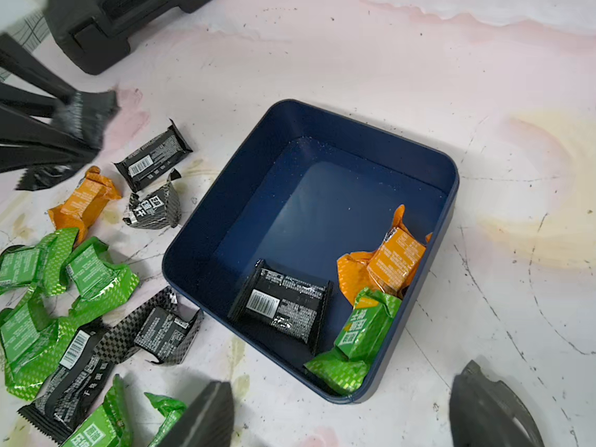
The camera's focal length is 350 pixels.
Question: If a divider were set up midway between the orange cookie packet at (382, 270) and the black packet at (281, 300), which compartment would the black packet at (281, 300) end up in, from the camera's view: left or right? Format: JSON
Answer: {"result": "left"}

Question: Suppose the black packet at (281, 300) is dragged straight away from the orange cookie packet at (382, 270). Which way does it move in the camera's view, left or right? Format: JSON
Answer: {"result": "left"}

